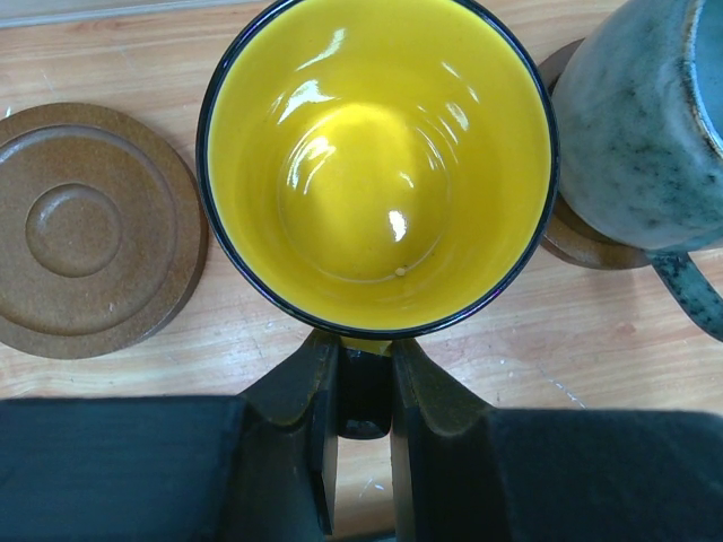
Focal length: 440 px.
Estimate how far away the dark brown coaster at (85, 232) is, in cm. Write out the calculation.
Actual size ≈ 10.6 cm
Edge pixels: (103, 107), (103, 353)
Size in the image = 353 − 107 = 246 px
Depth = focal length × actual size ÷ size in the image = 440 × 10.6 ÷ 246 = 19.0 cm
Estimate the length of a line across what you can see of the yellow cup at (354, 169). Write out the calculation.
Actual size ≈ 8.5 cm
Edge pixels: (200, 169), (555, 169)
Size in the image = 555 − 200 = 355 px
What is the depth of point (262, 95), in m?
0.11
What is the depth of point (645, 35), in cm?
12.7
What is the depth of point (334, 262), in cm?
14.0
